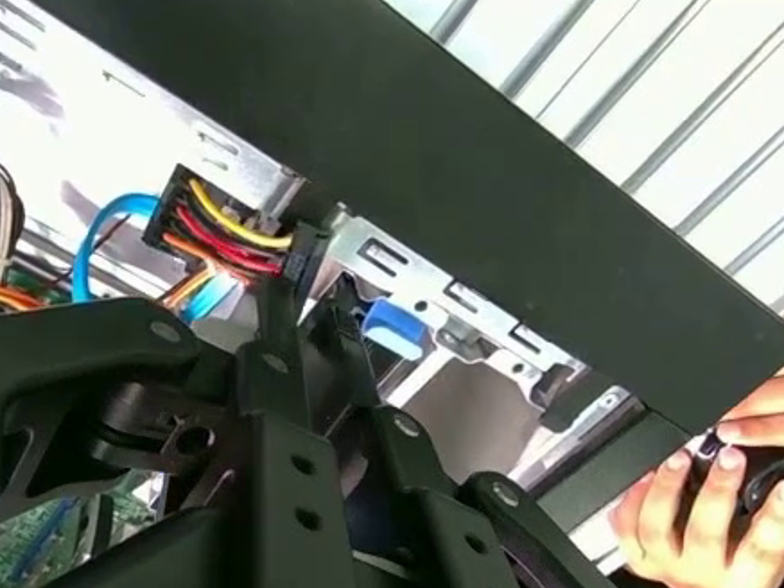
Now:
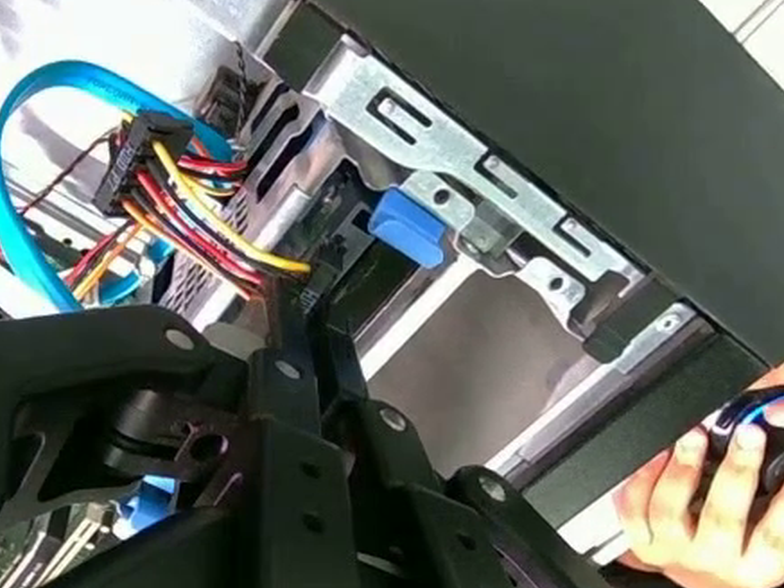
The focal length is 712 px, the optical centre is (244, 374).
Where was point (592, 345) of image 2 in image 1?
[548, 418]
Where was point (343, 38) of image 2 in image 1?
[338, 204]
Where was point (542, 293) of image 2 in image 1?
[508, 374]
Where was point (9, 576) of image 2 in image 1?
out of view
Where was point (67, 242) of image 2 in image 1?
[105, 297]
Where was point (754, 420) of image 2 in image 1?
[732, 445]
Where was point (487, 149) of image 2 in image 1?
[452, 279]
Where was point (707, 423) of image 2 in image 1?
[691, 449]
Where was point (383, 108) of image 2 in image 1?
[370, 252]
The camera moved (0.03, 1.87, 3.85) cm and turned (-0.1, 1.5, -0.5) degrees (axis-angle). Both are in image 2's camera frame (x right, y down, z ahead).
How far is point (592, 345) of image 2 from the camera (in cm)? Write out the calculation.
Match in image 1: (548, 418)
Lens distortion: small
With the camera's turn undone = (548, 418) rotated by (0.1, -1.5, 0.5) degrees = (526, 419)
Disparity in y = 419 - 345 = 74 px
Pixels from centre = 419 - 374 = 45 px
Depth = (focal length * move down - pixels from centre * move ahead) / disparity = (712 * 1.87 - 45 * 3.85) / 74 = (1331.44 - 173.25) / 74 = 1158.19 / 74 = 15.7 cm
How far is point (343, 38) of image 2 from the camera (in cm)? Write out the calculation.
Match in image 1: (338, 204)
Lens distortion: small
With the camera's turn undone = (338, 204) rotated by (0.1, -1.5, 0.5) degrees = (321, 204)
Disparity in y = 204 - 38 = 166 px
Pixels from centre = 204 - 374 = -170 px
Depth = (focal length * move down - pixels from centre * move ahead) / disparity = (712 * 1.87 - (-170) * 3.85) / 166 = (1331.44 - (-654.5)) / 166 = 1985.94 / 166 = 12.0 cm
